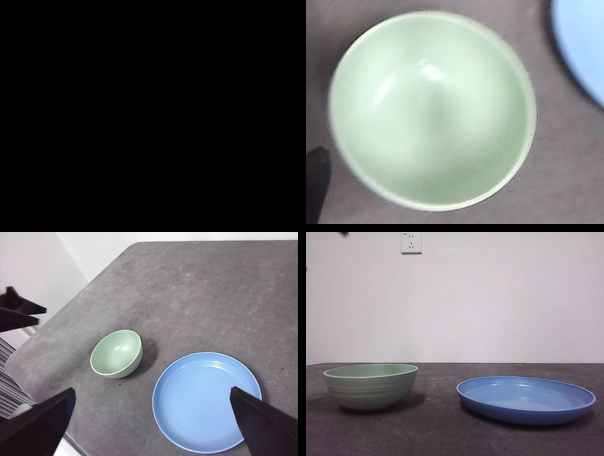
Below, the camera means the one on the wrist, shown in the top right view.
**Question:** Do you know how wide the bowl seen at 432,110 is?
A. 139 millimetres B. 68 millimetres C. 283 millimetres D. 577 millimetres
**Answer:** A

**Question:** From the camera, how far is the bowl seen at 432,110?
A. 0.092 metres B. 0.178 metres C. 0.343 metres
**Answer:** C

